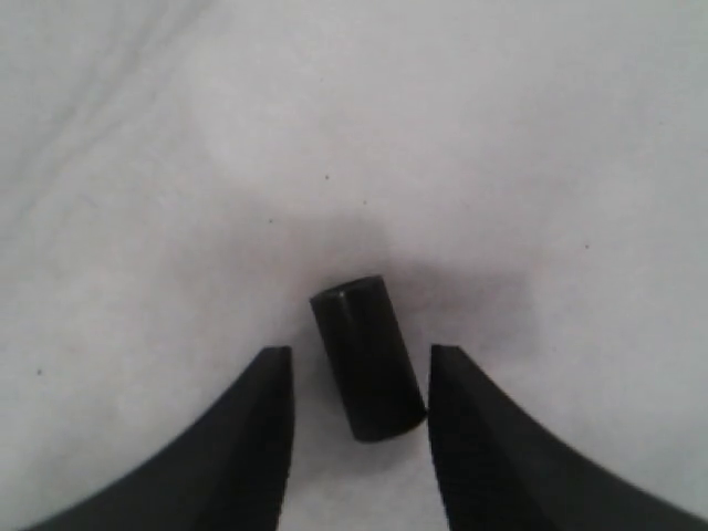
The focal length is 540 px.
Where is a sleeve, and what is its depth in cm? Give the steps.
Pixel: (365, 349)
Edge pixels: (333, 372), (405, 348)
Apparent size = √((405 - 333)² + (372 - 348)²) = 76 px
Real size ≈ 1.7 cm
Depth = focal length · real size / apparent size = 540 · 1.7 / 76 = 12.1 cm
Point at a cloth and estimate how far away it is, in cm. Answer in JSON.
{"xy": [531, 133], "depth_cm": 14.5}
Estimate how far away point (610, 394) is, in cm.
14.8
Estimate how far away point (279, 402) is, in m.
0.100
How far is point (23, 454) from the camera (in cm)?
11.5
